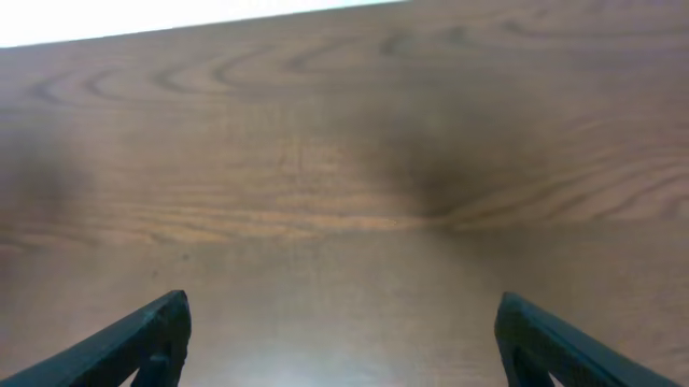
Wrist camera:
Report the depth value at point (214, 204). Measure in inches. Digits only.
16.4
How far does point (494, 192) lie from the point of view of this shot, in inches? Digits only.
15.0
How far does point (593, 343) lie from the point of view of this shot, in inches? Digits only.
2.6
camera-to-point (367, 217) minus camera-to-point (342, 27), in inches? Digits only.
-4.3
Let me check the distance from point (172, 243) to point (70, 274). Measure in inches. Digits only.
5.0
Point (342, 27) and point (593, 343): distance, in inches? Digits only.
20.0
